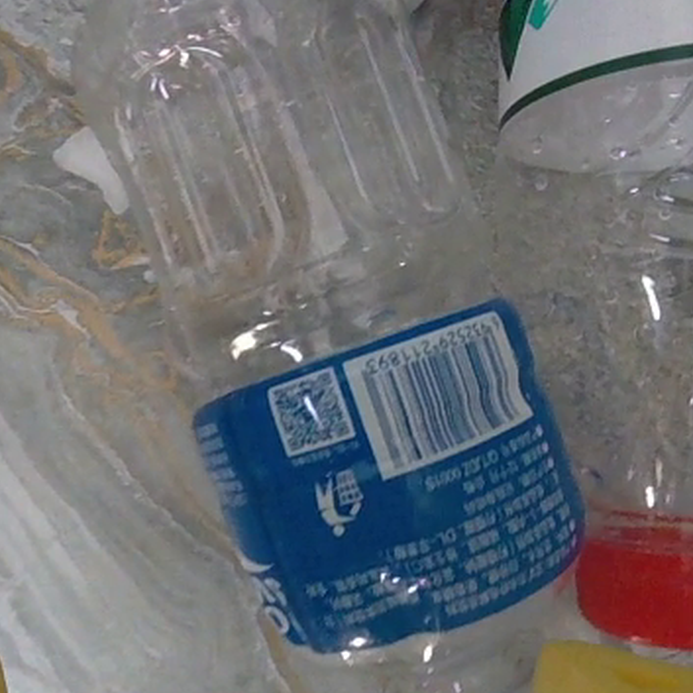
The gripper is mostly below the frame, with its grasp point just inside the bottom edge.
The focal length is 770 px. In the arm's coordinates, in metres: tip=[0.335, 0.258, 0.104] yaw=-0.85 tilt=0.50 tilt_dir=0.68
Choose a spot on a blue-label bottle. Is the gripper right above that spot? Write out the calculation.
Blue-label bottle: at (385, 489)
Spot straight below the gripper: (264, 611)
Gap right in the image: about 0.019 m
Gap up in the image: about 0.022 m
Image right, in the arm's axes = (cos(yaw), sin(yaw)) = (cos(-0.85), sin(-0.85)) = (0.660, -0.751)
Image up, in the arm's axes = (-sin(yaw), cos(yaw)) = (0.751, 0.660)
Move = gap right * image right + gap up * image up = 0.019 * (0.660, -0.751) + 0.022 * (0.751, 0.660) = (0.029, 0.000) m
Target = tip + move = (0.335, 0.258) + (0.029, 0.000) = (0.364, 0.258) m
Length of the move = sqrt(0.029^2 + 0.000^2) = 0.029 m
Lined up (within 0.02 m)? 0.029 >= 0.02, so no
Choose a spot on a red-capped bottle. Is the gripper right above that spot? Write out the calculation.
Red-capped bottle: at (672, 580)
Spot straight below the gripper: (264, 611)
Gap right in the image: about 0.074 m
Gap up in the image: about 0.003 m
Image right, in the arm's axes = (cos(yaw), sin(yaw)) = (cos(-0.85), sin(-0.85)) = (0.660, -0.751)
Image up, in the arm's axes = (-sin(yaw), cos(yaw)) = (0.751, 0.660)
Move = gap right * image right + gap up * image up = 0.074 * (0.660, -0.751) + 0.003 * (0.751, 0.660) = (0.051, -0.054) m
Target = tip + move = (0.335, 0.258) + (0.051, -0.054) = (0.386, 0.204) m
Length of the move = sqrt(0.051^2 + (-0.054)^2) = 0.074 m
Lined up (within 0.02 m)? 0.074 >= 0.02, so no
